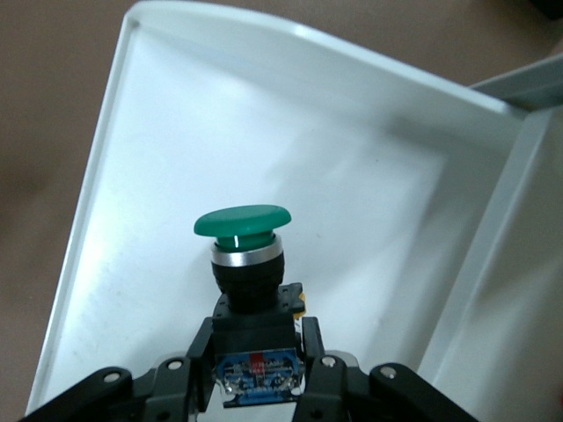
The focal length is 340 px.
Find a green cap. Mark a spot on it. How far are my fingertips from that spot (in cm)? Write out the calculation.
Where the fingertips would meet: pixel (261, 336), depth ~ 16.4 cm
Green cap: pixel (241, 229), depth ~ 12.8 cm
Ahead = object depth - fingertip depth = 12.8 - 16.4 = -3.6 cm
Right of the fingertips ~ -0.5 cm
Down from the fingertips ~ -5.3 cm
Straight-line distance = sqrt(ahead**2 + right**2 + down**2) = sqrt((-3.6)**2 + (-0.5)**2 + (-5.3)**2) = 6.4 cm
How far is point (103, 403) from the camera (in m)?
0.099
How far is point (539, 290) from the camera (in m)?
0.151
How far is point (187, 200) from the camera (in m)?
0.199
